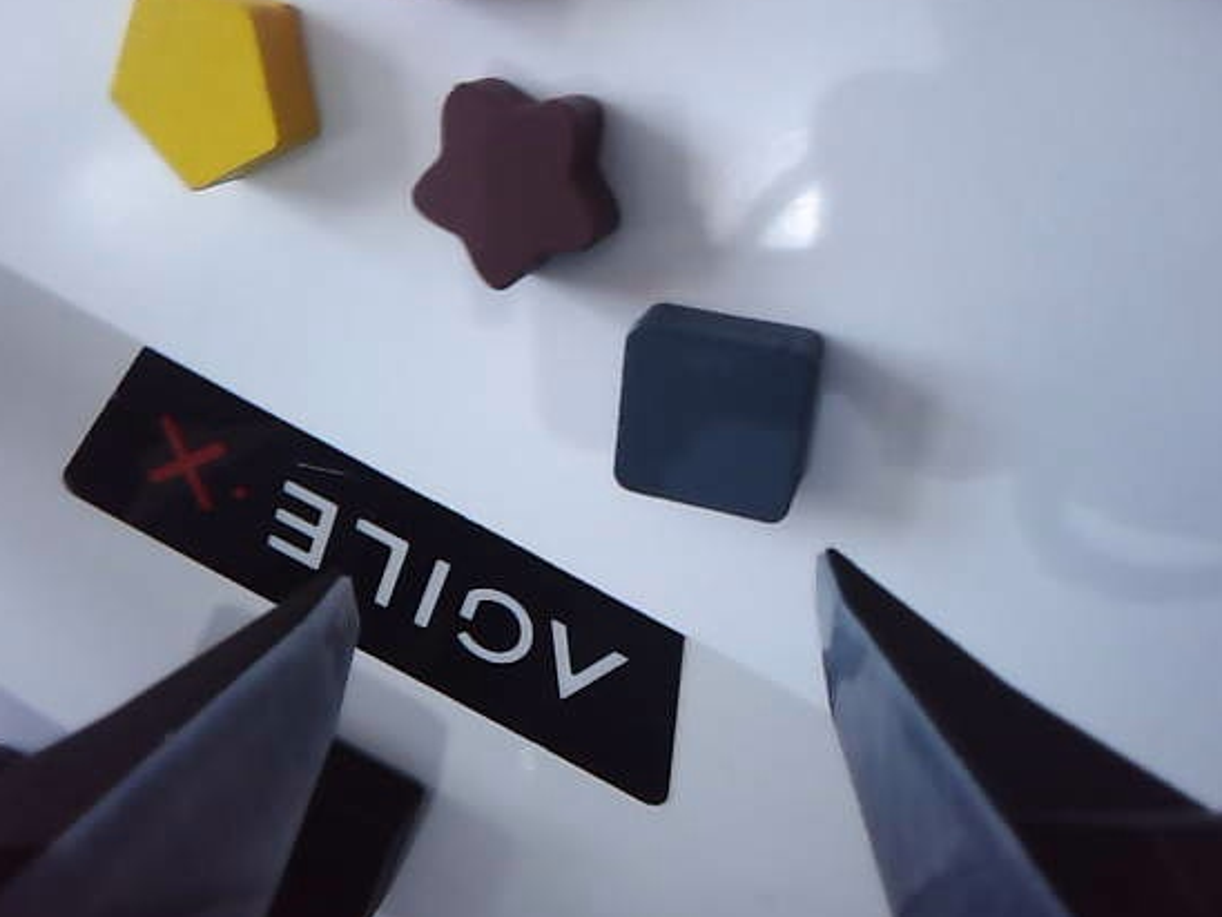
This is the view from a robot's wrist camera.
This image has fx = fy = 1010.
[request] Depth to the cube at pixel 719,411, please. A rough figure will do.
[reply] 6 inches.
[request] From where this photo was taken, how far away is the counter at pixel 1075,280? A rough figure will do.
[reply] 6 inches.
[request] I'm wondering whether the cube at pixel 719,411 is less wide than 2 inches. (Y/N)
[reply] Y.
